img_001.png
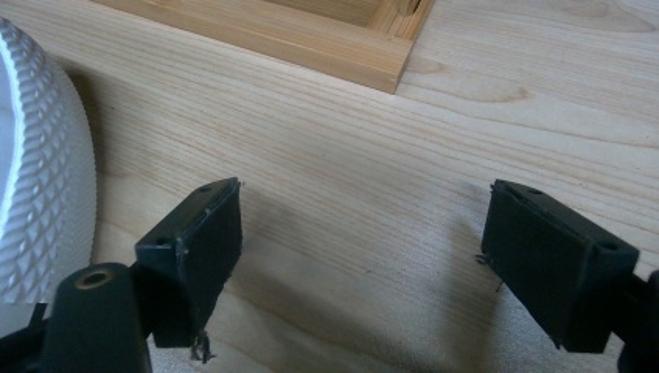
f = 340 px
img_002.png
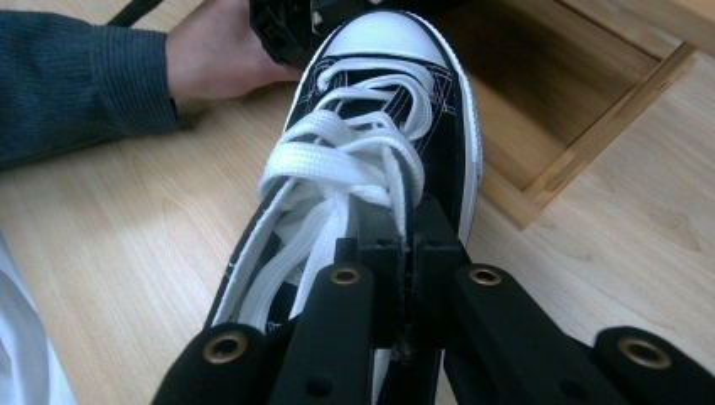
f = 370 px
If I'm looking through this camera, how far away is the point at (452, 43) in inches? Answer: It's about 13.9 inches away.
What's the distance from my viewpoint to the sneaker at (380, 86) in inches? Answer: Estimated at 5.6 inches.
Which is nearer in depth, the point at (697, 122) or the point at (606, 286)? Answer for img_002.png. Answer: It looks like the point at (606, 286) is nearer.
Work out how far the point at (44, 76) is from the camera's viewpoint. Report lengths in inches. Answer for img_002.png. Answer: 9.5 inches, roughly.
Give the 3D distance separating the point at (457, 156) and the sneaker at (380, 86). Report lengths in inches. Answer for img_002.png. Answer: Looks like 1.6 inches.
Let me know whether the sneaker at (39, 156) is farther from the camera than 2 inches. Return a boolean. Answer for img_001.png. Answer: true
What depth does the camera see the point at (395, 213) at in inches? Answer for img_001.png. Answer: I'd estimate 4.3 inches.
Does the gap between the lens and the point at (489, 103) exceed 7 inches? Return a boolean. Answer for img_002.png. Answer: true
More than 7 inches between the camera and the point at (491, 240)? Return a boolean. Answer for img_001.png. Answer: false
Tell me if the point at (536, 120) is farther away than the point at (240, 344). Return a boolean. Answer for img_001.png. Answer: true
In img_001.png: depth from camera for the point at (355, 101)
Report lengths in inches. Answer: Close to 5.2 inches.
